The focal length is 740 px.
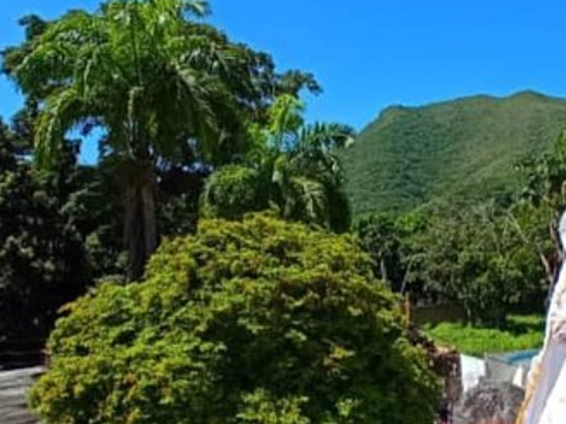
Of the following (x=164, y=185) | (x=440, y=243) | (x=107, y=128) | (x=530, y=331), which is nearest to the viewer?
(x=107, y=128)

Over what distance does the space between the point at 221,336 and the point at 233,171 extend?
22.8 feet

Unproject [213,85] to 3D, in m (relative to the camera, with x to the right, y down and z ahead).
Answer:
(-1.51, -2.80, 17.12)

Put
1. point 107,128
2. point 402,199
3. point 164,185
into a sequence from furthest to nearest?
point 402,199, point 164,185, point 107,128

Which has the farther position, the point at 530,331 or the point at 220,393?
the point at 530,331

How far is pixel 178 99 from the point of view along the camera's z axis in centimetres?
1688

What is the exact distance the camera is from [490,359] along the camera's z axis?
54.3 ft

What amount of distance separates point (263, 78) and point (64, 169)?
7.44 m

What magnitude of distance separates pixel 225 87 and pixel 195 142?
147cm

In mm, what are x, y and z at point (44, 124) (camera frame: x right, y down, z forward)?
(-5083, -1836, 16856)

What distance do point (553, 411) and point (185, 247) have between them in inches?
411

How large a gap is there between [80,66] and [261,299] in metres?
8.56

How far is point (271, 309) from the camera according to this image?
10.6 m

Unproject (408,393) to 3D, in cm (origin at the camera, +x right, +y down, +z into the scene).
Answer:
(187, 271, 1077)

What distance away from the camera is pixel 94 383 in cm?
1063

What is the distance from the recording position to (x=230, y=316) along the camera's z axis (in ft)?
35.1

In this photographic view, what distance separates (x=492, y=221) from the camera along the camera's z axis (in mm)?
35567

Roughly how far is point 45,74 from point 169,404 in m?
9.95

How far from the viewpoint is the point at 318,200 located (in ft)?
55.9

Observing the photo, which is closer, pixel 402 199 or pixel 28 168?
pixel 28 168

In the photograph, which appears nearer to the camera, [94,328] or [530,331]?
[94,328]

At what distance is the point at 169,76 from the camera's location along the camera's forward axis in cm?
1701

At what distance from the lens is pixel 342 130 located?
1976 centimetres
